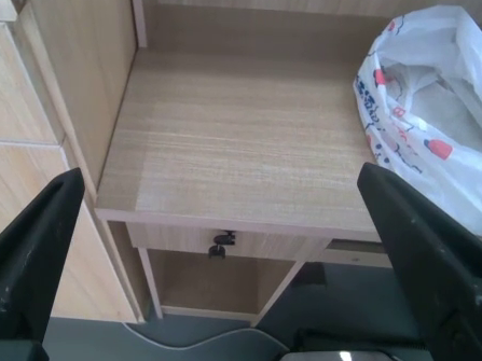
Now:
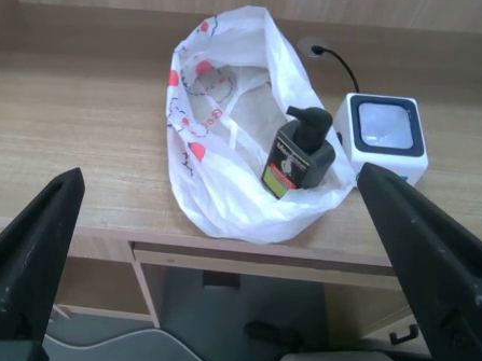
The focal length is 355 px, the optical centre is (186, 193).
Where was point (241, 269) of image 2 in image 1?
hidden
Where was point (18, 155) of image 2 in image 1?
[222, 156]
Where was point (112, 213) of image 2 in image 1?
[339, 213]
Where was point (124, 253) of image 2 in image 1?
[314, 252]
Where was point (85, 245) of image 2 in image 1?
[280, 244]
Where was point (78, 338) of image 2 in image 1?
[176, 340]
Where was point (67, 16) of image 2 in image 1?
[211, 17]
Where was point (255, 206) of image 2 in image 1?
out of view
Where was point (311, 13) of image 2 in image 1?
hidden
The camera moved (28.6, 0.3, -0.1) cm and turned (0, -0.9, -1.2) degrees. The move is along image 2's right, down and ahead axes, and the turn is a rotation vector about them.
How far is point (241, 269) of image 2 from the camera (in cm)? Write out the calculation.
Match in image 1: hidden, so can't triangulate
Depth ≈ 53.7 cm
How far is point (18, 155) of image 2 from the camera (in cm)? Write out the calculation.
Match in image 1: (222, 156)
Lens distortion: small
Corrected for the turn = (222, 156) rotated by (0, 0.9, 1.2) degrees = (228, 157)
Parallax in x = 228 − 18 = 210 px
Pixels from centre = 228 − 186 = 42 px
Depth = (focal length × move right − pixels from centre × move ahead) / parallax = (355 × 28.6 − 42 × (-0.1)) / 210 = (10153 − (-4.2)) / 210 = 10157.2 / 210 = 48.4 cm
